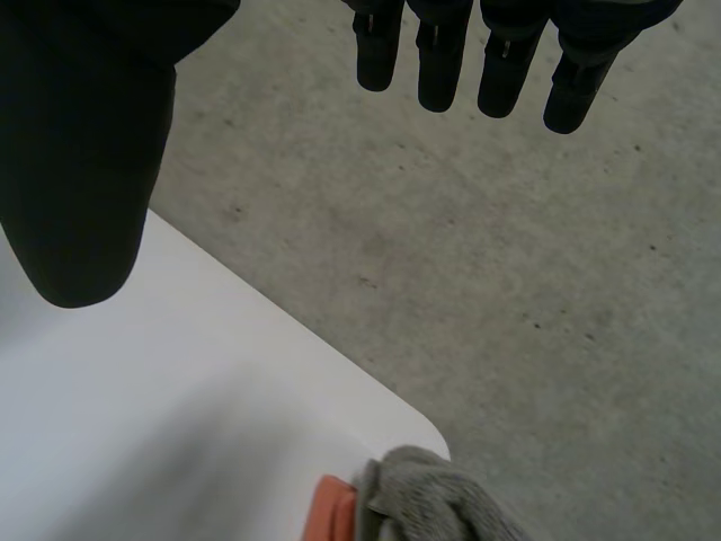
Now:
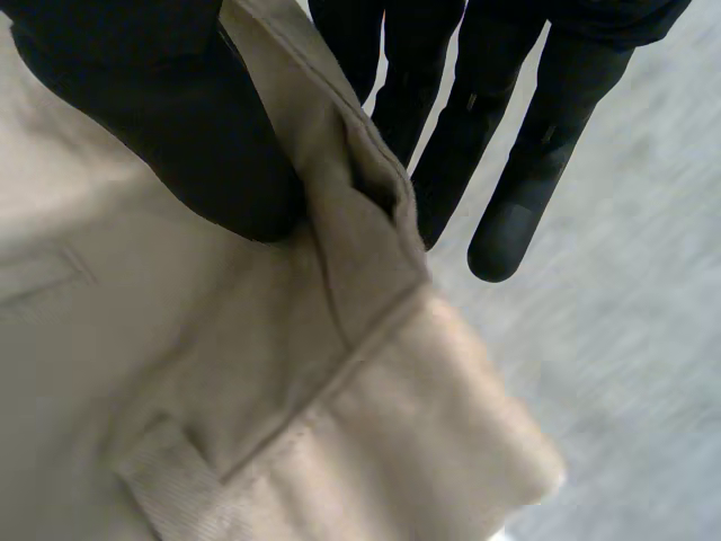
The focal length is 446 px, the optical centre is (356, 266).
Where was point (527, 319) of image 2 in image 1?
[311, 170]
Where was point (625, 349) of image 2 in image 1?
[388, 179]
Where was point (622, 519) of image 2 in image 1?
[406, 307]
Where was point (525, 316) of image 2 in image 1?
[309, 168]
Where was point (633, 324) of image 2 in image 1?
[390, 157]
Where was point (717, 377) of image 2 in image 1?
[451, 185]
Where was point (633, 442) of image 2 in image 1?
[405, 249]
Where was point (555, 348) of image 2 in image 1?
[337, 190]
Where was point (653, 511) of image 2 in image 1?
[425, 295]
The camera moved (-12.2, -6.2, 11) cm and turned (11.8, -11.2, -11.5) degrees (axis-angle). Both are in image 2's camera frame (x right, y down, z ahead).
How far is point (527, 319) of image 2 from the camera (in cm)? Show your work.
Match in image 1: (311, 170)
Lens distortion: small
With the camera's turn undone = (311, 170) rotated by (-11.8, 11.2, 11.5) degrees = (409, 265)
Disparity in x = 409 - 527 = -118 px
Pixels from centre = 409 - 356 = 53 px
Depth = (focal length * move right - pixels from centre * move ahead) / disparity = (446 * (-12.2) - 53 * 11) / (-118) = (-5441.2 - 583) / (-118) = -6024.2 / (-118) = 51.1 cm
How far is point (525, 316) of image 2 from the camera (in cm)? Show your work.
Match in image 1: (309, 168)
Lens distortion: small
With the camera's turn undone = (309, 168) rotated by (-11.8, 11.2, 11.5) degrees = (407, 262)
Disparity in x = 407 - 525 = -118 px
Pixels from centre = 407 - 356 = 51 px
Depth = (focal length * move right - pixels from centre * move ahead) / disparity = (446 * (-12.2) - 51 * 11) / (-118) = (-5441.2 - 561) / (-118) = -6002.2 / (-118) = 50.9 cm
